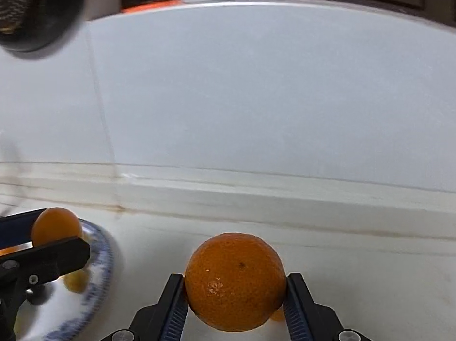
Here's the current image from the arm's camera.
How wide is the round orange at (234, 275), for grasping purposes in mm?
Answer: That'd be about 37 millimetres.
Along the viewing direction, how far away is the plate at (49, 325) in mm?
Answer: The plate at (49, 325) sits about 229 millimetres away.
